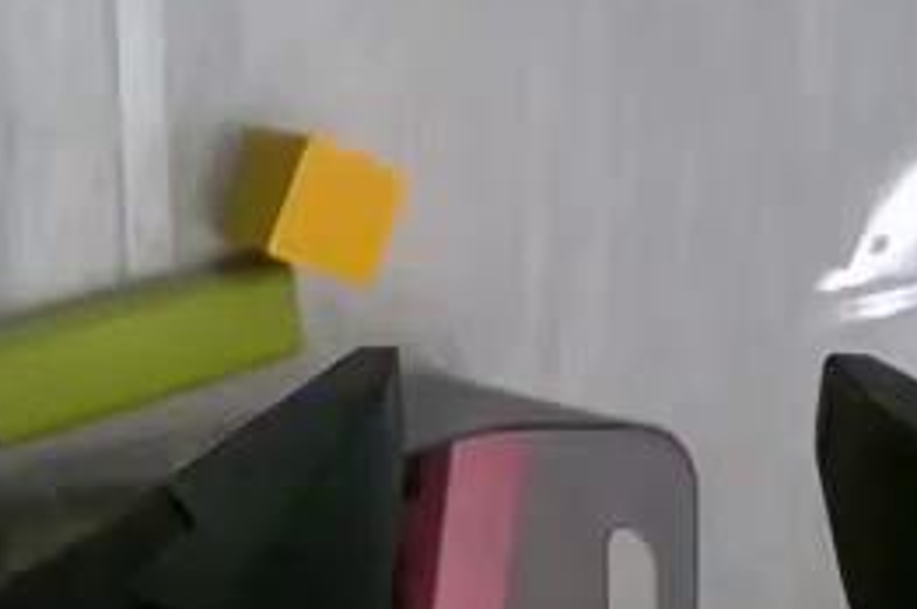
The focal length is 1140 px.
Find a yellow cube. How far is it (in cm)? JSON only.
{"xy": [320, 197], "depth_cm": 27.3}
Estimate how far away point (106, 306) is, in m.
0.27
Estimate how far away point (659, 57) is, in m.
0.37
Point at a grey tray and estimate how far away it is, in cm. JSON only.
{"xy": [575, 509], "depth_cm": 36.8}
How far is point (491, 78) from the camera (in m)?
0.33
